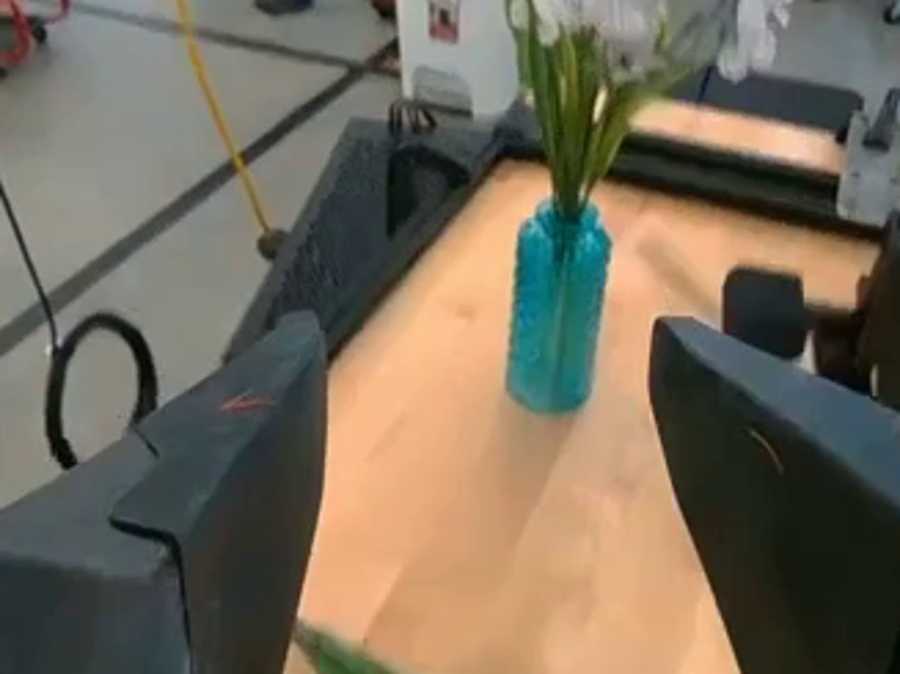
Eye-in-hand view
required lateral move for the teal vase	right
